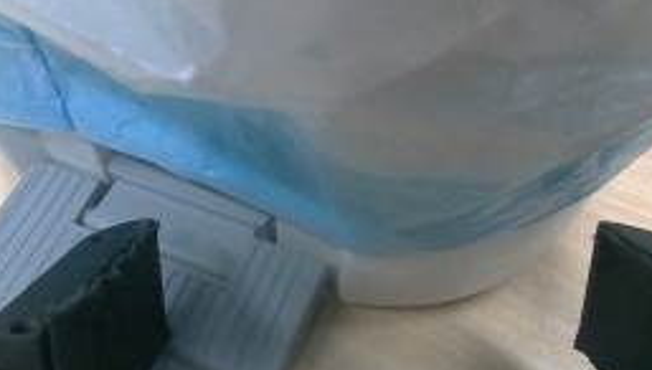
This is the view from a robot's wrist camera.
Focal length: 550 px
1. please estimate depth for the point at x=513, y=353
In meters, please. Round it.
Around 0.12 meters.
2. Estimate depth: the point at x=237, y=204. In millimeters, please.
The camera is 98 millimeters from the point at x=237, y=204.
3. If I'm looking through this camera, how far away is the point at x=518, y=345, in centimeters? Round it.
Its depth is about 12 centimeters.
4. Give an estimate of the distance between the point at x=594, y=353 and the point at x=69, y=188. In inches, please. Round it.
Around 4 inches, point to point.
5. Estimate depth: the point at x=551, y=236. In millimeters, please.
Roughly 116 millimeters from the viewpoint.
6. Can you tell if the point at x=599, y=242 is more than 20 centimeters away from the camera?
no
